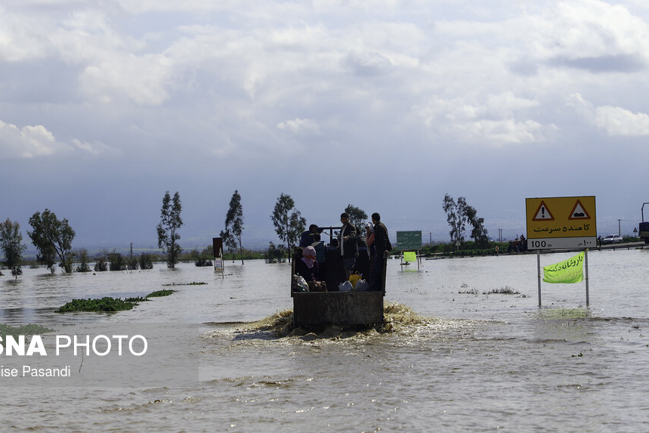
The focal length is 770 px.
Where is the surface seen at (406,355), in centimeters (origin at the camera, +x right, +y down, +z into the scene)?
(135, 231, 1280)

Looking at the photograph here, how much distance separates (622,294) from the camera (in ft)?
84.3

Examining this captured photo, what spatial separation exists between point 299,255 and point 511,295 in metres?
13.1

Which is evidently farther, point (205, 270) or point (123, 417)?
point (205, 270)

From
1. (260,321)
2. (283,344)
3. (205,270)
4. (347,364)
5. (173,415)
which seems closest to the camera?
(173,415)

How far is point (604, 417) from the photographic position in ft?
26.1

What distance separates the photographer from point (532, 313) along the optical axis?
1995cm

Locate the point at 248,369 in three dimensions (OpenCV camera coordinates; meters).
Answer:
(-1.17, 2.35, 11.78)

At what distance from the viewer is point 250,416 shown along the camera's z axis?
847 cm

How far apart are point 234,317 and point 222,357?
878cm

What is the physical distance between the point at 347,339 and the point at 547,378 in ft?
17.0

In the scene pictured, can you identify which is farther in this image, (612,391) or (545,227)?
(545,227)

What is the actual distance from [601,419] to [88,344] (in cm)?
1119

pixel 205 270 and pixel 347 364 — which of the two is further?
pixel 205 270

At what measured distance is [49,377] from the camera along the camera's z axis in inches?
458

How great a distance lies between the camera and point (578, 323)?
1712cm

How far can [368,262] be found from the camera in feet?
53.4

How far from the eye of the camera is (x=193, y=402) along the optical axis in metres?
9.35

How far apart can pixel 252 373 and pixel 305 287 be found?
468 centimetres

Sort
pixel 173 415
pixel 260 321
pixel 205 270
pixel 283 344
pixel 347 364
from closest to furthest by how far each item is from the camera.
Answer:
pixel 173 415 < pixel 347 364 < pixel 283 344 < pixel 260 321 < pixel 205 270

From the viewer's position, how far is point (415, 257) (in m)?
67.2

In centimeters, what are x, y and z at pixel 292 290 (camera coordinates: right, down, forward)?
(-66, 153, 1586)

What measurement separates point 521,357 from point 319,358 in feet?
10.6
